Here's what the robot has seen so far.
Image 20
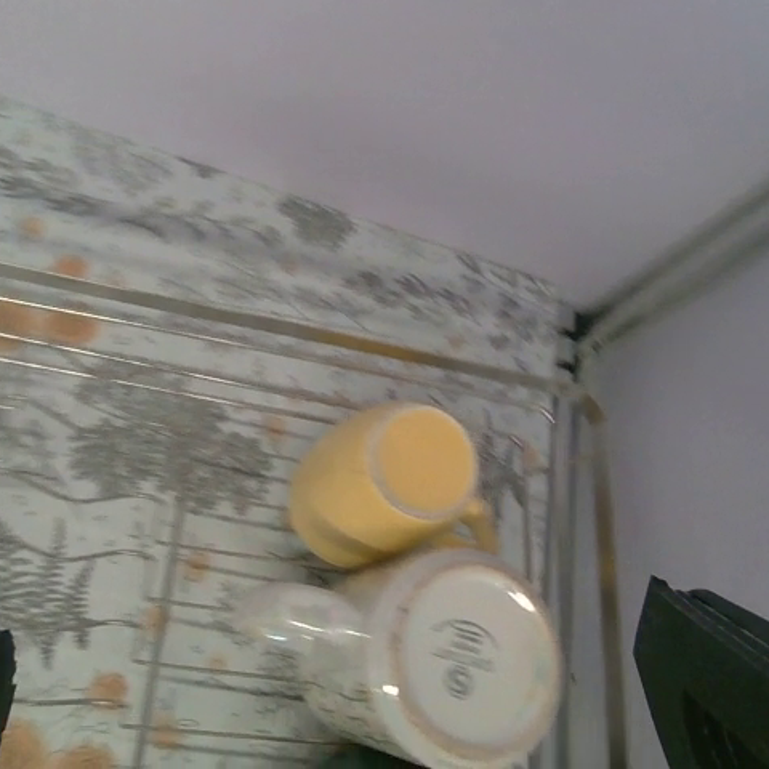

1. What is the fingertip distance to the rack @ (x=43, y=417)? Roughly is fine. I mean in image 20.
about 0.35m
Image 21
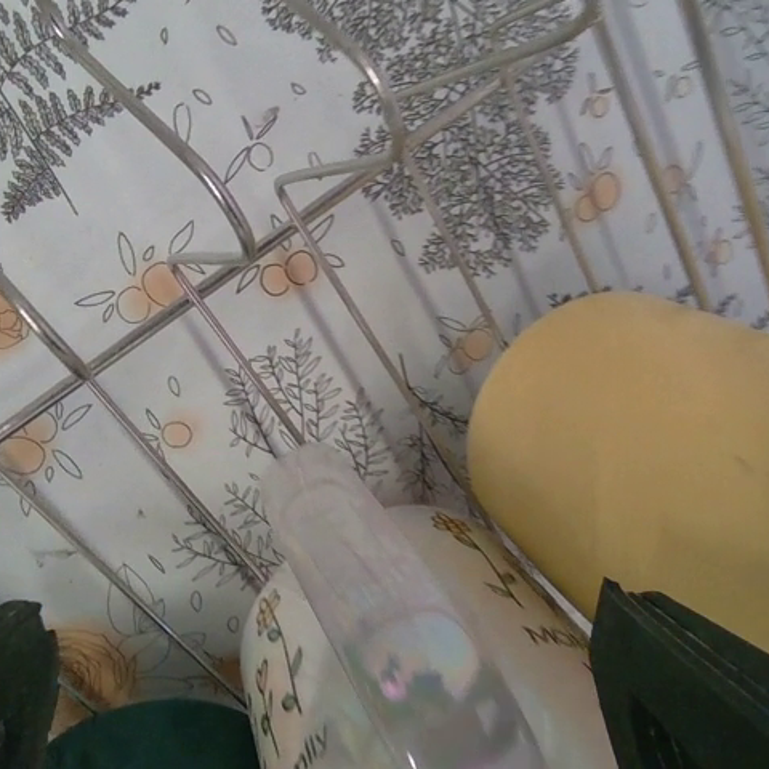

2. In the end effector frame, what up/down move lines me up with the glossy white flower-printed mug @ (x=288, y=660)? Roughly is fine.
0.05m down
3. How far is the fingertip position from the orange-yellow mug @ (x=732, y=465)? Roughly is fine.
about 0.08m
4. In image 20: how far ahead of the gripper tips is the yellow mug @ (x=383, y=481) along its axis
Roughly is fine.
about 0.19m
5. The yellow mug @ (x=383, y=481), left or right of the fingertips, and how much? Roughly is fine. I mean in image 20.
0.02m right
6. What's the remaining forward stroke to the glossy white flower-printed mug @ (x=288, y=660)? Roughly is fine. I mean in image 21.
about 0.05m
